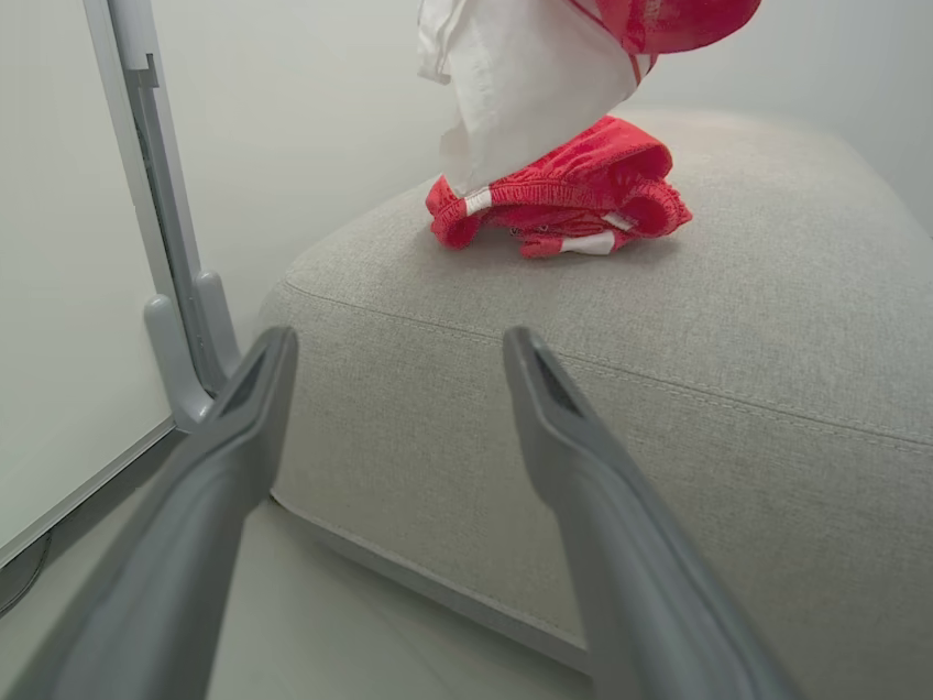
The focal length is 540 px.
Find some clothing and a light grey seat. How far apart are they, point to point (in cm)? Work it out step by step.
Clothing: pixel (590, 200), depth ~ 38.5 cm
Light grey seat: pixel (796, 365), depth ~ 30.0 cm
Difference across the image ~ 14.1 cm
Depth difference = 38.5 - 30.0 = 8.5 cm
Distance = sqrt(difference across the image**2 + depth difference**2) = sqrt(14.1**2 + 8.5**2) = 16.5 cm
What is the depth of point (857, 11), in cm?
98.6
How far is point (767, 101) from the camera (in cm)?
111.3
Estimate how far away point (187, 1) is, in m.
0.604
